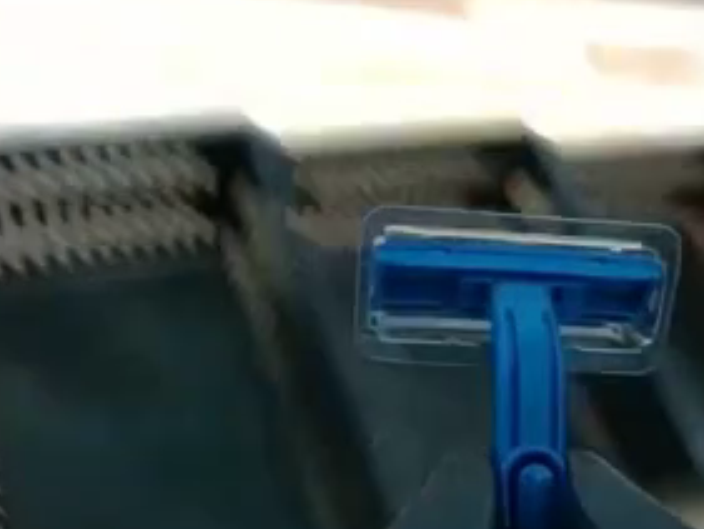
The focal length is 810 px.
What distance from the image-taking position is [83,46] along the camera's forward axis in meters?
0.351

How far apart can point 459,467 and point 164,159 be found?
0.201 m

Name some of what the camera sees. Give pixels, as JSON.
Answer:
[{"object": "blue razor", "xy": [519, 299]}]

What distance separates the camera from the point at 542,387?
102 mm

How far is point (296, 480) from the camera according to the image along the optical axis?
26.6 cm

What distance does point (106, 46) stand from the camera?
353 millimetres

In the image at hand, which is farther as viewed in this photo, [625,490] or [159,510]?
[159,510]

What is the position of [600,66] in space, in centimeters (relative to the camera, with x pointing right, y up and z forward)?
(13.3, 10.5, 43.1)

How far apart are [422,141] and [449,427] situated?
10.3 cm

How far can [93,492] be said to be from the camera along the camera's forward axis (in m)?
0.252

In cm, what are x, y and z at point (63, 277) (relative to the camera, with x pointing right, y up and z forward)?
(-9.6, -0.5, 28.9)

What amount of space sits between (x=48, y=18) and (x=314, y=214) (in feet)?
0.480

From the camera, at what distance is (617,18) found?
0.458 metres

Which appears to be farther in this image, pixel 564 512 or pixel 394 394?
pixel 394 394

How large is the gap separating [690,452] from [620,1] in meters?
0.301

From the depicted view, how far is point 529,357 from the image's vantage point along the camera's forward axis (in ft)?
0.344

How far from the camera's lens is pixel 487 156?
307 mm

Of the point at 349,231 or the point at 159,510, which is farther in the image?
the point at 349,231
